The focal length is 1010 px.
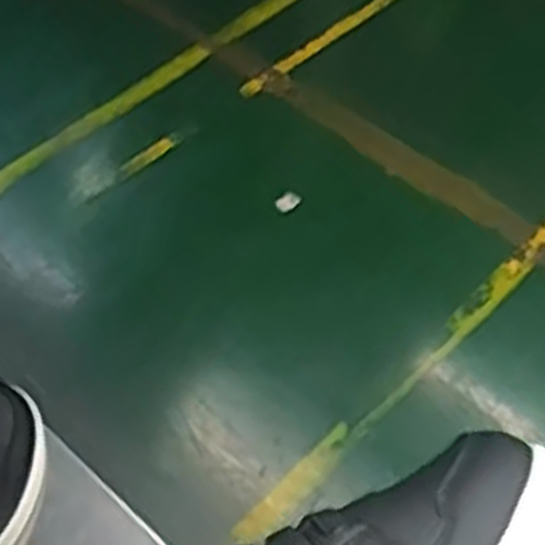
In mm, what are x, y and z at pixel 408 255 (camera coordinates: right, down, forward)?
(106, -15, 811)

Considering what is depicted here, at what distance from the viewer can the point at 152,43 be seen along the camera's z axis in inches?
36.50

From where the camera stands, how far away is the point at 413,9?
4.053 feet

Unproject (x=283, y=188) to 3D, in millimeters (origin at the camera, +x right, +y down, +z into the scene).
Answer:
(8, -69, 827)

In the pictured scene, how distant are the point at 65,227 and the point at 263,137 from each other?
187mm

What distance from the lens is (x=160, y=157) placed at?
0.83 metres

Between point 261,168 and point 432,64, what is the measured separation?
0.51 m

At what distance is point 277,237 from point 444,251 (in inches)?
5.14

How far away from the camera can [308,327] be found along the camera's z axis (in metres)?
0.80

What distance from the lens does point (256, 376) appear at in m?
0.78

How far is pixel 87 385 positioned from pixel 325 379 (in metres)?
0.18

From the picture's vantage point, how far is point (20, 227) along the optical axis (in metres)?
0.78

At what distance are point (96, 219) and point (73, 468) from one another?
0.22m

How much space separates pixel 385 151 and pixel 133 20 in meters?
0.29

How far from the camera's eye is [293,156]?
845mm

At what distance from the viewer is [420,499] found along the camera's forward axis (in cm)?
32.1

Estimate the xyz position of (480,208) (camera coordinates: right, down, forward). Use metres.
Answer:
(0.165, -0.052, 0.824)

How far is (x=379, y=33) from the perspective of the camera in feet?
4.11
